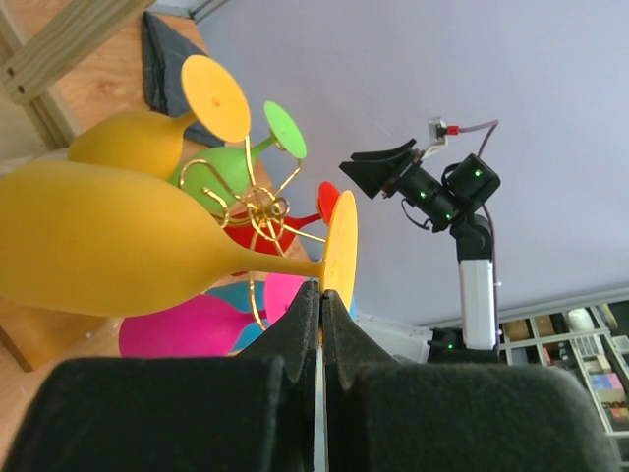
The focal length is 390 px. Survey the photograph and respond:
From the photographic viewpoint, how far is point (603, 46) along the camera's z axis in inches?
29.14

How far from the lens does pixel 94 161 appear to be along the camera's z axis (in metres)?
0.348

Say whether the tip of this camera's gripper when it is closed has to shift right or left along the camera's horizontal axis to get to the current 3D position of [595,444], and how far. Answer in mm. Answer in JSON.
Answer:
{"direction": "right", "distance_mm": 22}

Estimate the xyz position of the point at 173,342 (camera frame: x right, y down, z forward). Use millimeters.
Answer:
(-129, 90, 334)

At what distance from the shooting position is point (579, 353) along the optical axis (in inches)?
162.87

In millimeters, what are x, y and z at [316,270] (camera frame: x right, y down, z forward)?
(-2, 13, 156)

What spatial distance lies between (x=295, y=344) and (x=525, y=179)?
93.6 centimetres

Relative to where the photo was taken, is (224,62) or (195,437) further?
(224,62)

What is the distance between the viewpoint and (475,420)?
3.1 cm

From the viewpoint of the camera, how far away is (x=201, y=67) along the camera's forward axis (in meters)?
0.310

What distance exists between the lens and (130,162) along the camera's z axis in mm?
343

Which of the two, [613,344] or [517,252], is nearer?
[517,252]

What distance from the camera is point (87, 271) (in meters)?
0.166

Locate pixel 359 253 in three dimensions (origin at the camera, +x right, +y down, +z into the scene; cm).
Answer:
(11.0, 3.9, 109.6)

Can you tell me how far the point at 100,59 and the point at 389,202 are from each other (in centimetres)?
69.6

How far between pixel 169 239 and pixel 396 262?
942mm

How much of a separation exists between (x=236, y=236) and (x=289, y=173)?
60.0 centimetres

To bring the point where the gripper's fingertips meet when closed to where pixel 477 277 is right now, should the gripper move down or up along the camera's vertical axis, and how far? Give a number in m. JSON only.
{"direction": "down", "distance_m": 0.048}

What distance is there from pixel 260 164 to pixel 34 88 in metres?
0.571

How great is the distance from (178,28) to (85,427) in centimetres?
102.5

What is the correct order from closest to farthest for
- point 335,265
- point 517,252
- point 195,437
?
point 195,437
point 335,265
point 517,252

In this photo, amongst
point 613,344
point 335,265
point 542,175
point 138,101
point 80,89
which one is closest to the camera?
point 335,265

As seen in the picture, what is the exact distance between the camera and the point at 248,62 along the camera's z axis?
0.989m

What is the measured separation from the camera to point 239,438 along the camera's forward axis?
3.0cm

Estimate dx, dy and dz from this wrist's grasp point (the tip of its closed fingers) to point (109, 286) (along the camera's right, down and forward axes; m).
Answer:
(-0.092, 0.002, 0.019)

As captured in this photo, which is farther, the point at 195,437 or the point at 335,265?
the point at 335,265

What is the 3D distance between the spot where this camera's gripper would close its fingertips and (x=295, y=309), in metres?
0.041
